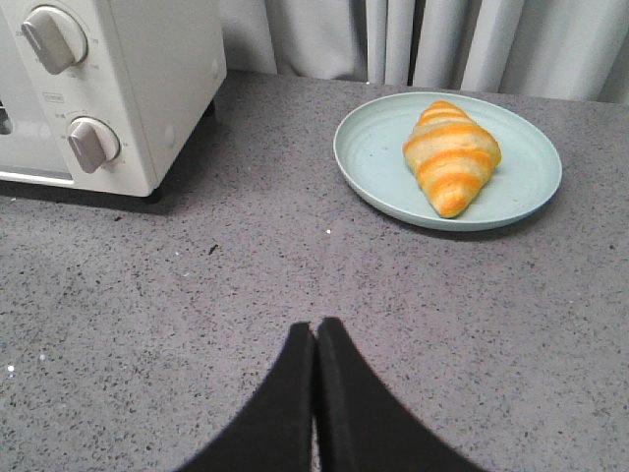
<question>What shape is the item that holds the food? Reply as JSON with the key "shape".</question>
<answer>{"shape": "round"}</answer>
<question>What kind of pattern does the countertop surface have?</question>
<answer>Fine light and dark speckles</answer>
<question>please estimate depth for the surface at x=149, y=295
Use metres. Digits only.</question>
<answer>0.35</answer>
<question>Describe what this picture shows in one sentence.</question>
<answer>A croissant sits on a pale green plate on a speckled grey countertop, with part of a white appliance with two knobs at the upper left and a dark gripper at the bottom.</answer>
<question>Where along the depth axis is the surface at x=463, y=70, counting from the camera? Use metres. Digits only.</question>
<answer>0.59</answer>
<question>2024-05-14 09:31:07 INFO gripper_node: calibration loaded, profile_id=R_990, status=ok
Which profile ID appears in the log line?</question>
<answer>The profile ID is R_990.</answer>
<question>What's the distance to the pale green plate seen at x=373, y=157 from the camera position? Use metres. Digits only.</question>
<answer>0.47</answer>
